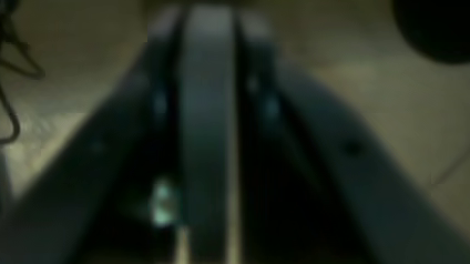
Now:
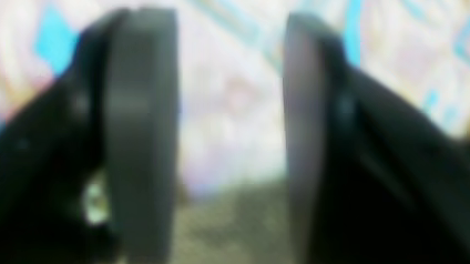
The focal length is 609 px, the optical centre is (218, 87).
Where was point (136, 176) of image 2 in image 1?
on the gripper
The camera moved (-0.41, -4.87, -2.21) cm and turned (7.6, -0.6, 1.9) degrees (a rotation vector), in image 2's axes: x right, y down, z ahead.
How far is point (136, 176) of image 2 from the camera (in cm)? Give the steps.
Same point in image 1: it moves with the camera, so can't triangulate
Depth by eye ~ 9.1 cm
